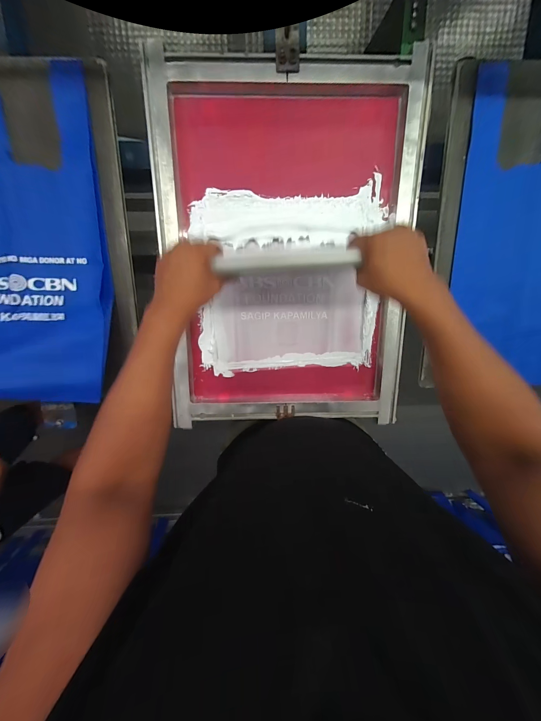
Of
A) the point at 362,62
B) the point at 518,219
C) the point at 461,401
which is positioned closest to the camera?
the point at 461,401

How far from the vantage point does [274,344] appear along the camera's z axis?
1.750 feet

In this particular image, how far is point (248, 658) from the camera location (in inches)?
14.26

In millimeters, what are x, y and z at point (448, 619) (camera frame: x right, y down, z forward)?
(242, 351, 340)

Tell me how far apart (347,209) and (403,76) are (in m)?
0.210

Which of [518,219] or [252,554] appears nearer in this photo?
[252,554]

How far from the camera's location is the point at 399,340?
51.1 cm

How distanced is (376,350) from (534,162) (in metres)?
0.463

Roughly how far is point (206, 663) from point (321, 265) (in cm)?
64.5

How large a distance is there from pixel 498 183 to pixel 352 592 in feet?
2.609

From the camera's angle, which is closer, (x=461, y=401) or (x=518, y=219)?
(x=461, y=401)

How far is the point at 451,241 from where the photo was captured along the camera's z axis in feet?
1.631

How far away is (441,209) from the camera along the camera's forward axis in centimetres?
49.1

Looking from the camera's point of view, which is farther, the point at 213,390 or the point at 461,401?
the point at 213,390

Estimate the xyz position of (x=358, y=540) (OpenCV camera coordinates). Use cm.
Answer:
(15.4, 31.3, 43.5)

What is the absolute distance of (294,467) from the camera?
502mm

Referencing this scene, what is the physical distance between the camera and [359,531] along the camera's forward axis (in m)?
0.440

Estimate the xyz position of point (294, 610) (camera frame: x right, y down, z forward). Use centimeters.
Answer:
(3.9, 39.8, 39.8)

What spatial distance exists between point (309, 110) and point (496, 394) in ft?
1.727

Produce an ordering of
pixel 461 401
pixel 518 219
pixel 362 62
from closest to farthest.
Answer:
pixel 461 401 < pixel 362 62 < pixel 518 219

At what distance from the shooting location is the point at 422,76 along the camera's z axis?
41.5 cm

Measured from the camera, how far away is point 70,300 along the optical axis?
0.485 metres

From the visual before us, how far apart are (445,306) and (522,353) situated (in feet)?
1.456
